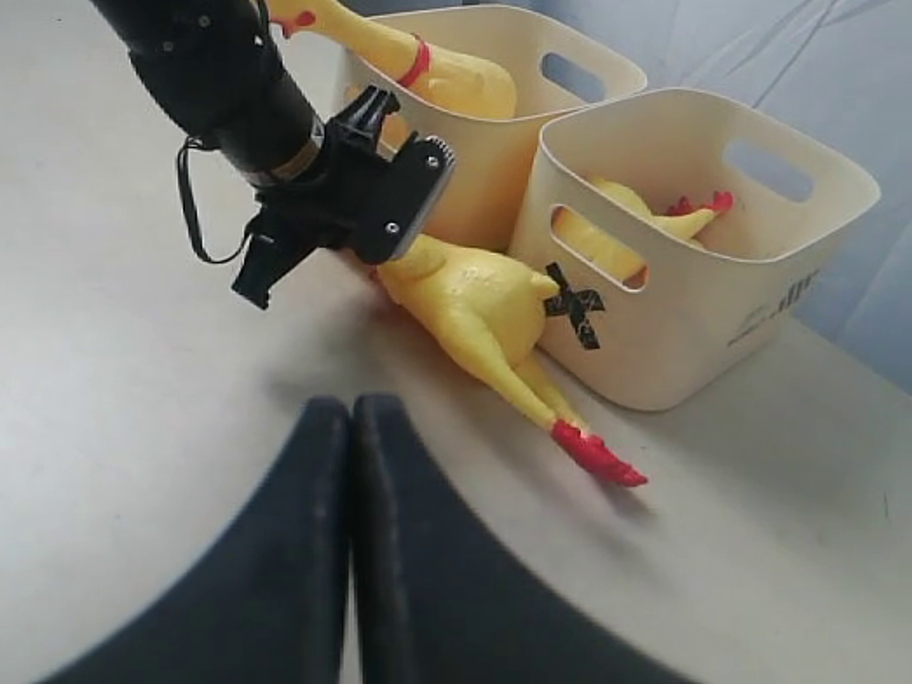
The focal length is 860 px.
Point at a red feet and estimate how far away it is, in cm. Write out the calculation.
Location: (588, 449)
Edge pixels: (556, 423), (630, 486)
Span in the image = √((630 − 556)² + (486 − 423)²) = 97 px
True span ≈ 5.7 cm
Distance from the camera = focal length × true span ÷ span in the image = 860 × 5.7 ÷ 97 = 50.5 cm
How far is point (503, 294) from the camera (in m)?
0.548
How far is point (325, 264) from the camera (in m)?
0.660
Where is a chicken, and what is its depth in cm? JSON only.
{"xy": [476, 299], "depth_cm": 54.5}
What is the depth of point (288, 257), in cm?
50.3
